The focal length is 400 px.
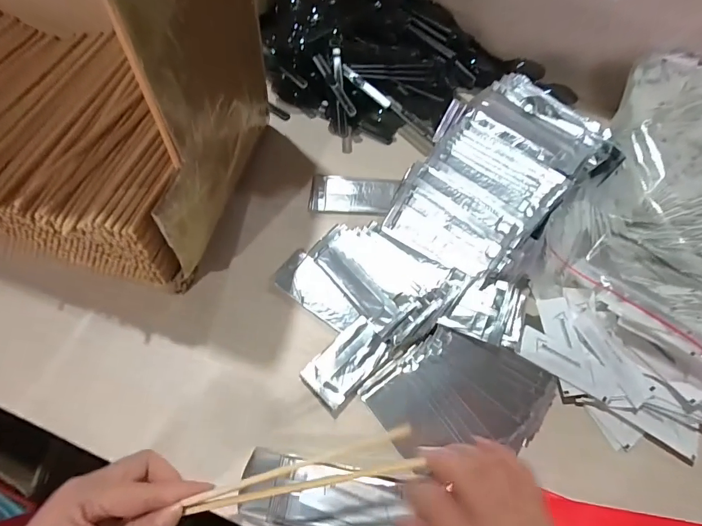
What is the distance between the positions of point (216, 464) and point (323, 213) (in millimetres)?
269

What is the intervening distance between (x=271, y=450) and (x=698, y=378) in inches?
15.45

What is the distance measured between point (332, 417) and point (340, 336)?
7.5 centimetres

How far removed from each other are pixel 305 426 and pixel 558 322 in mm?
265

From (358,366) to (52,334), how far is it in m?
0.30

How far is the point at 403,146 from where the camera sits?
495 millimetres

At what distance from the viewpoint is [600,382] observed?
1.221 ft

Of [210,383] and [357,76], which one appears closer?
[210,383]

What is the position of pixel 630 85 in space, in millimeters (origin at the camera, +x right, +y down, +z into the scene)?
(312, -198, 442)

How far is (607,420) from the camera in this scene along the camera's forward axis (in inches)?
14.71

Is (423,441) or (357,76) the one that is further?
(357,76)

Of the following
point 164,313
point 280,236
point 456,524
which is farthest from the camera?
point 280,236

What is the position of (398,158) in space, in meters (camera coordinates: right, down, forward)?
(0.059, -0.129, 0.488)

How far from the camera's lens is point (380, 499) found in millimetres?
319

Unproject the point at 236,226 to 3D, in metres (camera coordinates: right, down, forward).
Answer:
(-0.128, -0.041, 0.443)

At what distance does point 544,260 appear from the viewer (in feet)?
1.36

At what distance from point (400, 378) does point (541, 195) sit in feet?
0.72

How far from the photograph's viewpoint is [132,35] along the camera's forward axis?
0.22 metres

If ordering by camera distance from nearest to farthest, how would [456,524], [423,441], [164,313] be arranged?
[456,524] < [423,441] < [164,313]

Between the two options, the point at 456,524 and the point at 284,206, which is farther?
the point at 284,206

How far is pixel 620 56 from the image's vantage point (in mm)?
475

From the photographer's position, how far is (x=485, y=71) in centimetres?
53.5

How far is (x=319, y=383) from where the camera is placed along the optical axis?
375 mm
